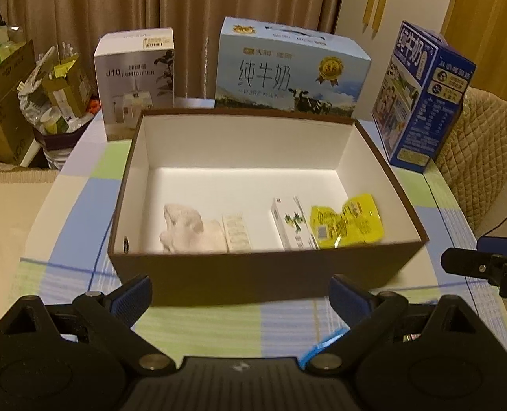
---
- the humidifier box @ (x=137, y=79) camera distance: 42.4 cm.
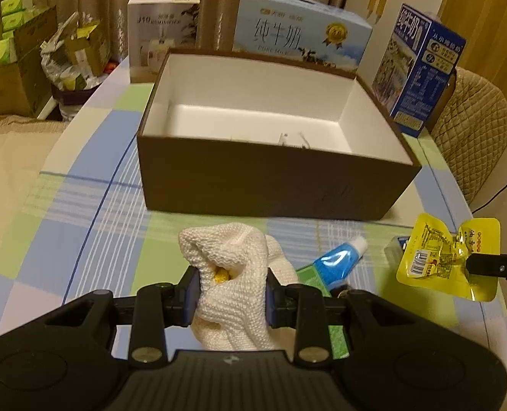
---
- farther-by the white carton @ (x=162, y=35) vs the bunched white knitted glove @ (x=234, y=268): 30.8 cm.
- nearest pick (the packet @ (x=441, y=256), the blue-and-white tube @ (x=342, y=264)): The packet.
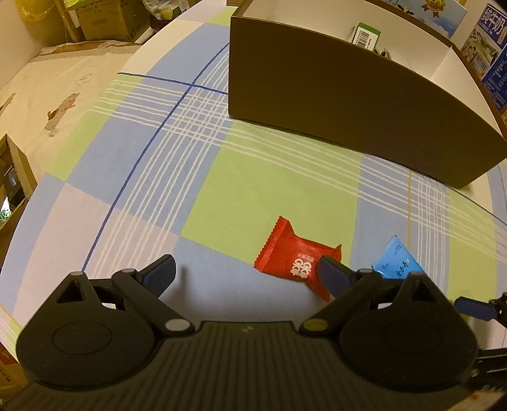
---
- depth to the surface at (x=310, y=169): 22.6 cm.
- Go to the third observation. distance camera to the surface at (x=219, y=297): 17.3 cm.
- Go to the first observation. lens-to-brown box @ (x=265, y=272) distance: 28.0 cm.
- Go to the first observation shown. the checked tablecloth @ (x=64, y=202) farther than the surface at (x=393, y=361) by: 33.8 cm.
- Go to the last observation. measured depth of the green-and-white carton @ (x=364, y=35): 20.2 cm.
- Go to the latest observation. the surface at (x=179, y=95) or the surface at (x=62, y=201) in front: The surface at (x=62, y=201).
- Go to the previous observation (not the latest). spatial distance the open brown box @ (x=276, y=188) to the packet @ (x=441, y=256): 19.5 cm.
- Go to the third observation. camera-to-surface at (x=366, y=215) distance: 21.1 cm.
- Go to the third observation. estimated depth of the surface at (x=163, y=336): 5.6 cm.
